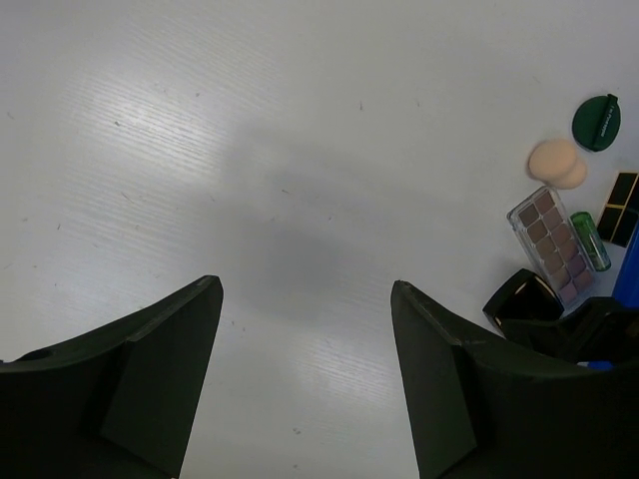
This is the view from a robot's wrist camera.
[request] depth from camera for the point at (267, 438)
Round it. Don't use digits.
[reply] thirty-eight centimetres
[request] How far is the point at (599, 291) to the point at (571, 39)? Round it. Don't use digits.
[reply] twenty-six centimetres
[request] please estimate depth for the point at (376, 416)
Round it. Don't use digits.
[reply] forty centimetres
